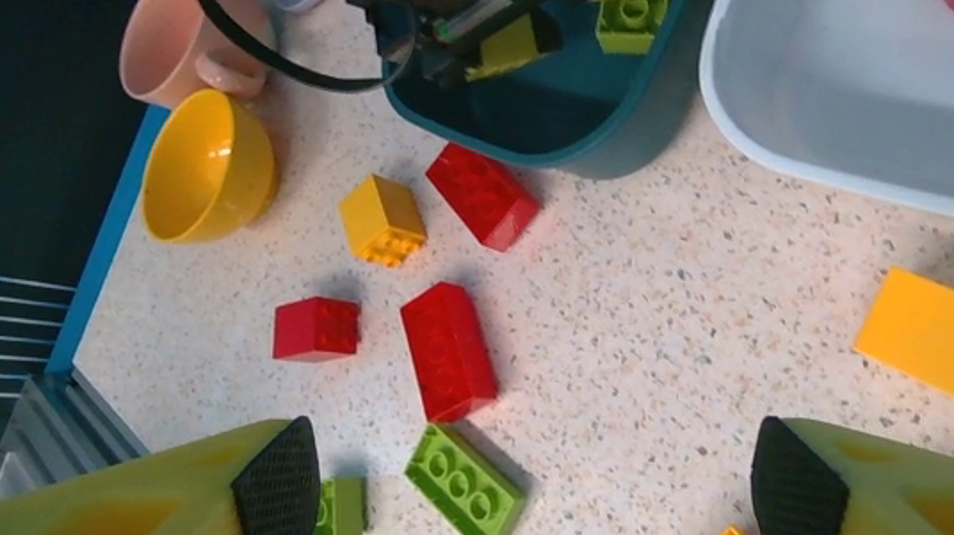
<question>To line the yellow brick located at (945, 338) up vertically with the green brick located at (472, 495) in the picture, must the yellow brick located at (945, 338) slide to the right?</question>
<answer>no</answer>
<question>Imagine walking toward the camera from a point far beyond both objects along its line of sight. Which would you reach second, the green brick located at (472, 495) or the yellow brick located at (945, 338)?</question>
<answer>the yellow brick</answer>
<question>If a fog effect that thickens with distance were added to this image, which of the green brick located at (472, 495) or the yellow brick located at (945, 338) would look more washed out?</question>
<answer>the green brick</answer>
<question>If a robot told to pick up whichever of the yellow brick located at (945, 338) or the green brick located at (472, 495) is on the right grabbed the wrong one, which did it grab?</question>
<answer>the green brick</answer>
